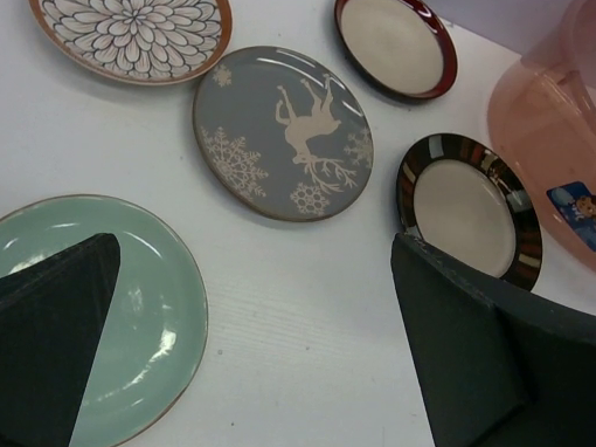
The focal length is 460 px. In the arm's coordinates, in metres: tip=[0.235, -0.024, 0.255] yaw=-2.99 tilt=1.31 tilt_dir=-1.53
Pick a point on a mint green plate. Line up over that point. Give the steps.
Mint green plate: at (153, 341)
Where the gripper would land: (147, 330)
Error right in the picture ≈ 0.006 m
Error up in the picture ≈ -0.008 m
Picture right, in the arm's axes = (cos(yaw), sin(yaw)) = (cos(-2.99), sin(-2.99)) = (-0.989, -0.151)
Picture up, in the arm's axes = (-sin(yaw), cos(yaw)) = (0.151, -0.989)
Move = error right × picture right + error up × picture up = 0.006 × (-0.989, -0.151) + (-0.008) × (0.151, -0.989) = (-0.007, 0.007) m
New position = tip + move = (0.235, -0.024) + (-0.007, 0.007) = (0.228, -0.017) m
Length of the move = √((-0.007)² + 0.007²) = 0.010 m
Lined up to begin with (within 0.02 m)? 0.010 < 0.02, so yes
